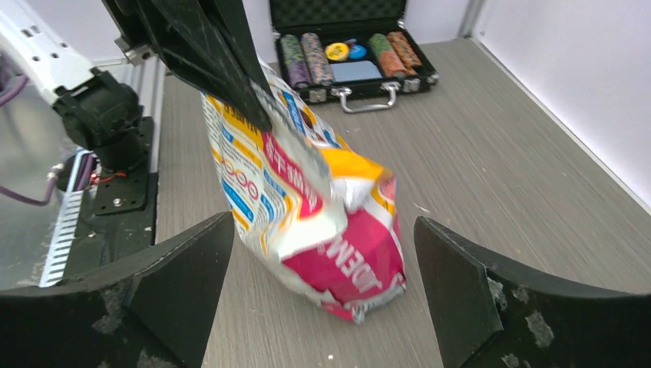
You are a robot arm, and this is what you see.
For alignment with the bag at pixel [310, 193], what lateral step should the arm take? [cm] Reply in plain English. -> Around 0.8 centimetres left.
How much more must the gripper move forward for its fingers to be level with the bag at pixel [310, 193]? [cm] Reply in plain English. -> 4.9 centimetres more.
